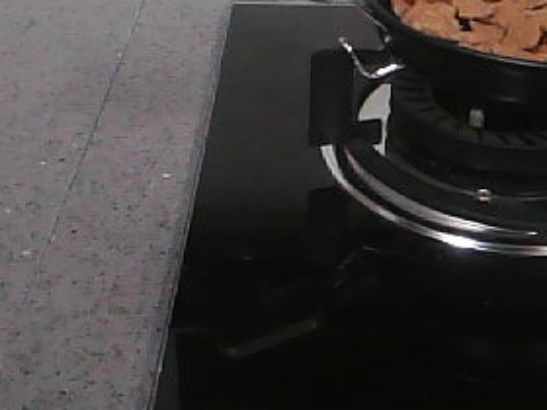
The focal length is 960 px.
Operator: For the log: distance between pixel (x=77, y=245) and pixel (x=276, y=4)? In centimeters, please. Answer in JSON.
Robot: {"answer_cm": 26.6}
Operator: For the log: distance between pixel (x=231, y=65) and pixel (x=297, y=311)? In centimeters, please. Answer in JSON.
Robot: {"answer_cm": 21.4}
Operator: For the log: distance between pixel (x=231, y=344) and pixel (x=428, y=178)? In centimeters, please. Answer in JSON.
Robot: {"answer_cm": 12.7}
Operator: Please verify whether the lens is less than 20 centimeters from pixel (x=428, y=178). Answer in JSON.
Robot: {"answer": false}
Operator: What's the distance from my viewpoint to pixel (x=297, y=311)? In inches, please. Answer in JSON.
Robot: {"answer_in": 15.1}
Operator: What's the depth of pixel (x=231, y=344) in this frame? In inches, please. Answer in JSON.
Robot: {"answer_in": 14.5}
